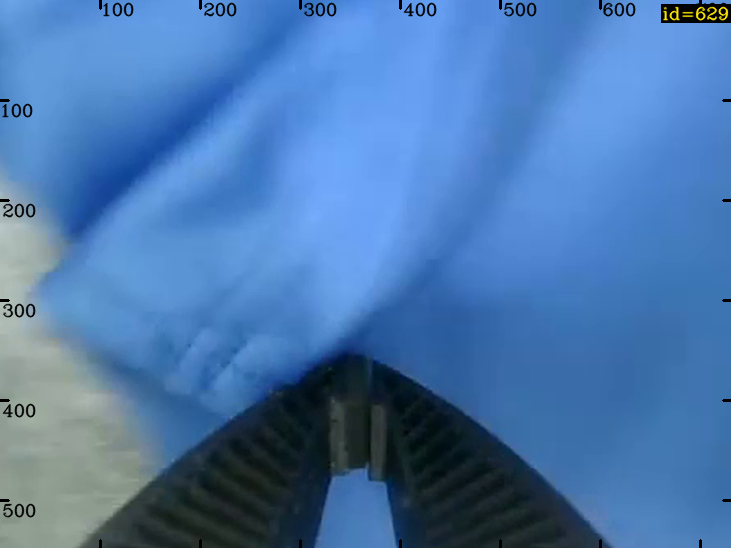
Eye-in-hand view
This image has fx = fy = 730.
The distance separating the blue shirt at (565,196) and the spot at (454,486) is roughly 6 cm.
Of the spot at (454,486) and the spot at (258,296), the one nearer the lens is the spot at (454,486).
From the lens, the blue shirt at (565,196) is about 13 cm away.
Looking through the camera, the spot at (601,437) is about 15 cm away.
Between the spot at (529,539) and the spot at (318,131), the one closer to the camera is the spot at (529,539).
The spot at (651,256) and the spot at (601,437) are 4 cm apart.
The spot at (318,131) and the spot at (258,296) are 3 cm apart.
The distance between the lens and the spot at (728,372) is 14 cm.
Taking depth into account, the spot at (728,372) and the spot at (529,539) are 8 cm apart.
